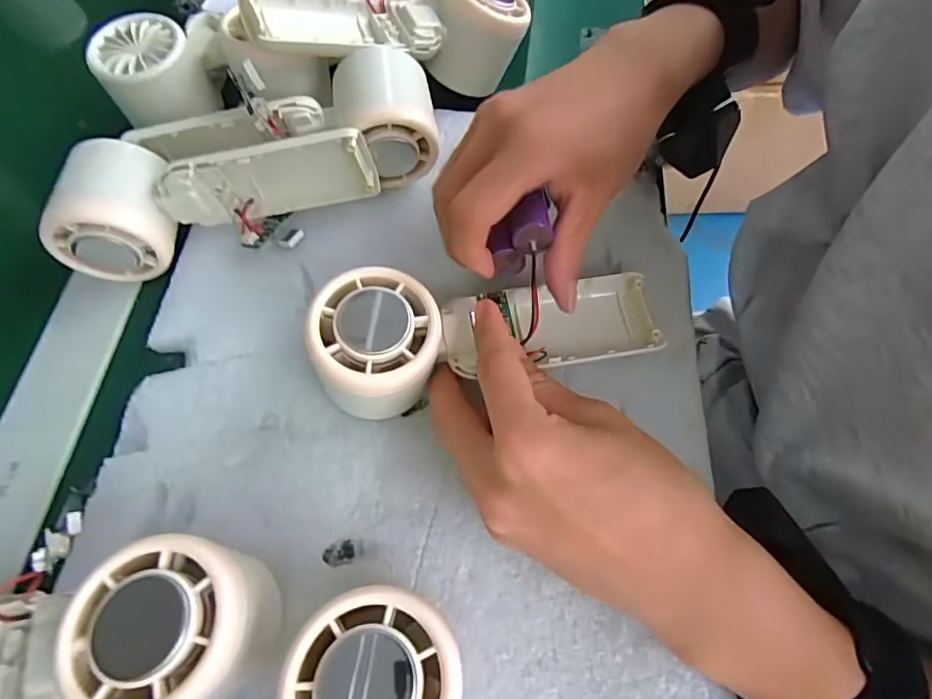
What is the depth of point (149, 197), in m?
0.255
